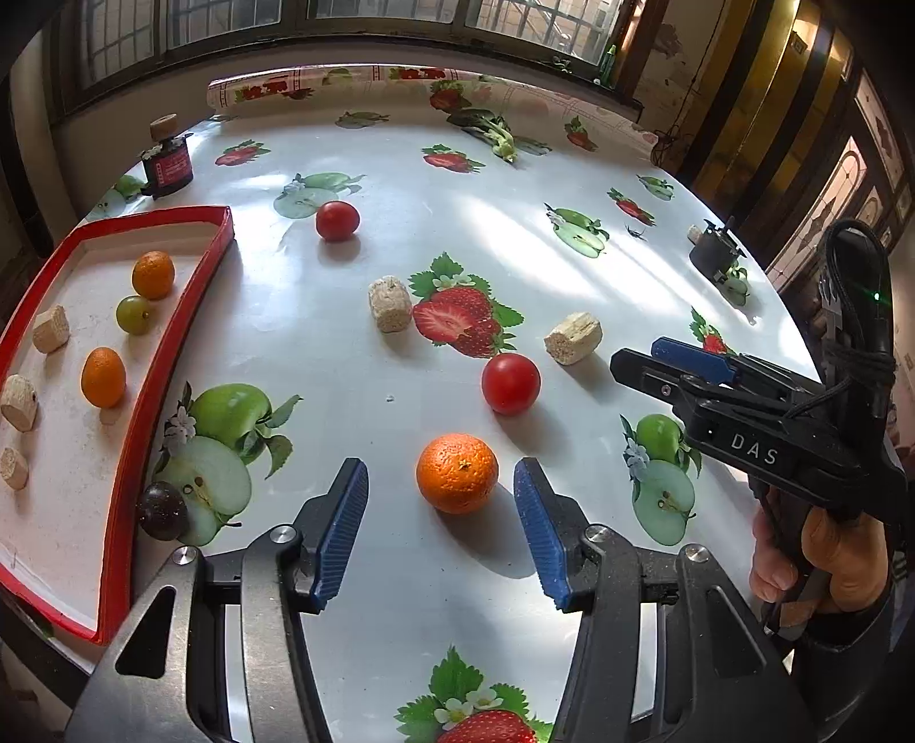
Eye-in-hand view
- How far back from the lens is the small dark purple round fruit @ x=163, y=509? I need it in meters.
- 0.114 m.
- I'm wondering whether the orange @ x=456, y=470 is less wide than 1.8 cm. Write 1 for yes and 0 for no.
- 0
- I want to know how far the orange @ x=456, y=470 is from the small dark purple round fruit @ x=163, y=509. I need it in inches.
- 5.3 in.
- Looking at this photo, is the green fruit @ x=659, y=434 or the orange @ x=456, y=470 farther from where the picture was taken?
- The green fruit.
